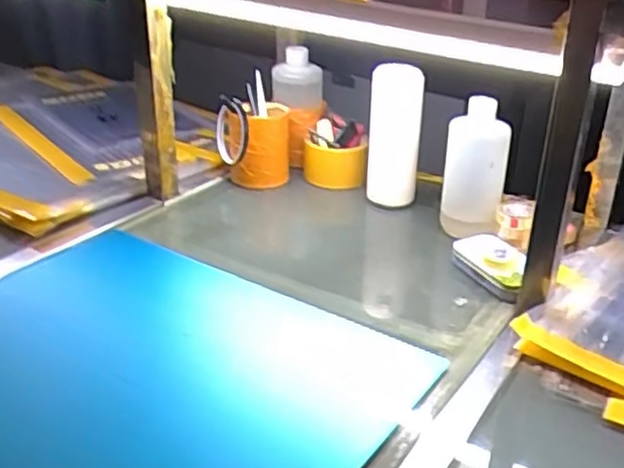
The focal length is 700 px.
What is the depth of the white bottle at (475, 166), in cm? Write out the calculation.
Endpoints: (481, 94), (465, 237)
Actual size ≈ 17.3 cm
Apparent size = √((481 - 465)² + (237 - 94)²) = 144 px
Distance from the camera = focal length · actual size / apparent size = 700 · 17.3 / 144 = 84.1 cm
